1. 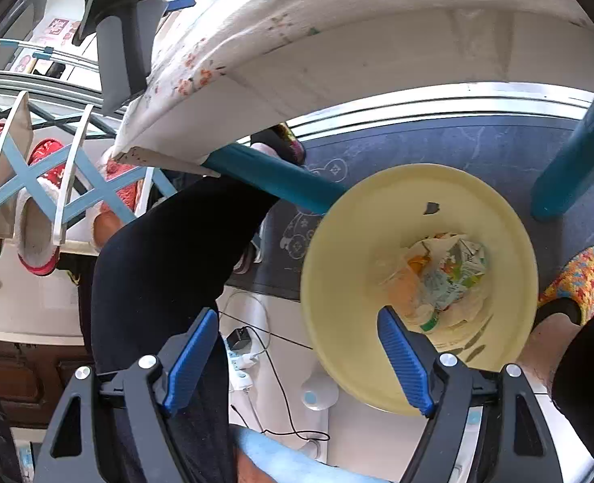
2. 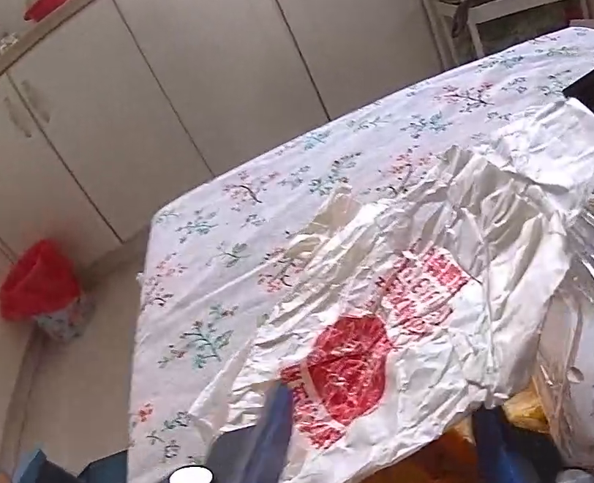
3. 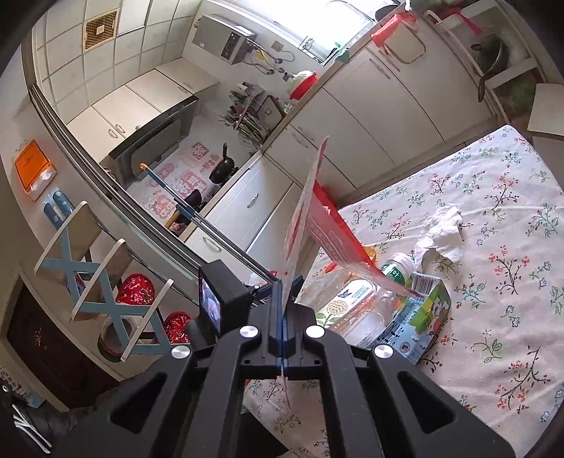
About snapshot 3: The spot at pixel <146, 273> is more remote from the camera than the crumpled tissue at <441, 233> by 32.8 centimetres.
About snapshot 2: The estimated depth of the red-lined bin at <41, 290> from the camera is 111.3 centimetres.
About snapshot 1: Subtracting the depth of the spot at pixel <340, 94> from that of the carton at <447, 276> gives 16.8 centimetres.
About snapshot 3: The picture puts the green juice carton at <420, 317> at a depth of 15.9 centimetres.
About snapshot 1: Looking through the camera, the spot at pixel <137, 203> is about 38.8 centimetres away.
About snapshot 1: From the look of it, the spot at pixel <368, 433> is 39.4 centimetres from the camera.
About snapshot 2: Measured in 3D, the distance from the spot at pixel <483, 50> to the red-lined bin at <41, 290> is 129.7 centimetres.
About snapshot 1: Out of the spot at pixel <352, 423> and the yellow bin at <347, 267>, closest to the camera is the yellow bin at <347, 267>.
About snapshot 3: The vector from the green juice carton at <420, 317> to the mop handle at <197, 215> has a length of 80.7 centimetres.
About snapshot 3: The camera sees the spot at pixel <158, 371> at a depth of 5.3 centimetres.
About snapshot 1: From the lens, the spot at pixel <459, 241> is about 27.5 centimetres away.
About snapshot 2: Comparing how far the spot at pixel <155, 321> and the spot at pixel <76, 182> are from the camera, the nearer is the spot at pixel <155, 321>.
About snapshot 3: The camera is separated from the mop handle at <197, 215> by 80.5 centimetres.
